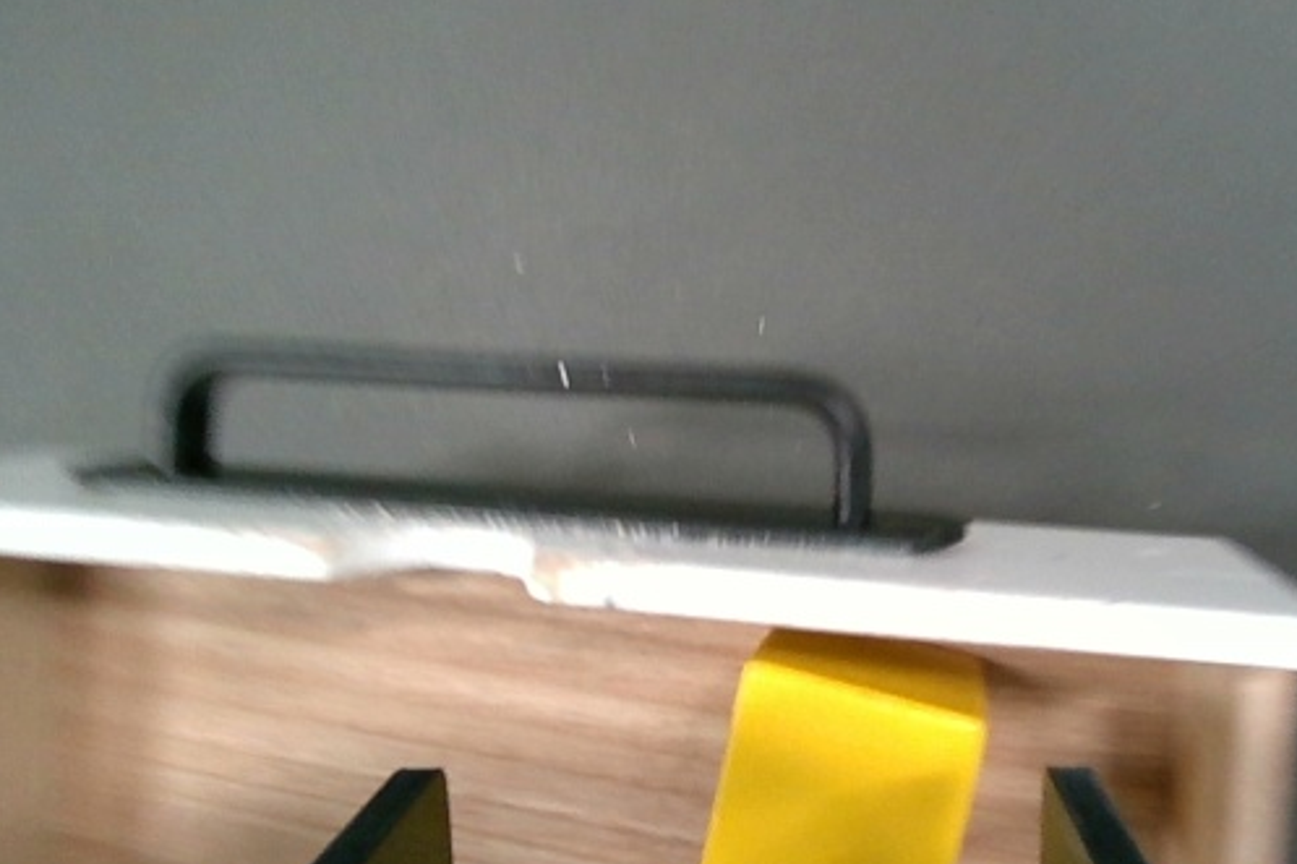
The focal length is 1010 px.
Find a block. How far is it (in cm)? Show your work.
Location: (844, 784)
Opposite edges: (724, 757), (972, 810)
Size in pixels = √((972 − 724)² + (810 − 757)²) = 254 px
Actual size ≈ 4.9 cm
Depth = focal length × actual size / size in pixels = 1010 × 4.9 / 254 = 19.5 cm
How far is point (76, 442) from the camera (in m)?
0.397
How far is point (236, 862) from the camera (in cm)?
27.4
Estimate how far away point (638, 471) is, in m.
0.368
